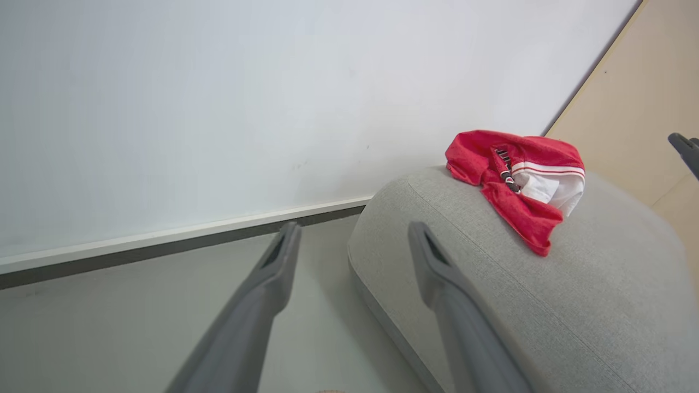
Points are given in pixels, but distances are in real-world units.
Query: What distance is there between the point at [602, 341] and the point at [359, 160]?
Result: ~23.6 inches
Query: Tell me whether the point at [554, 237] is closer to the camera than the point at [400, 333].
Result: yep
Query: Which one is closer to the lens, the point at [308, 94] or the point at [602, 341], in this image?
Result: The point at [602, 341], I think.
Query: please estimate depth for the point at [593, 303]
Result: 13.2 inches, roughly.
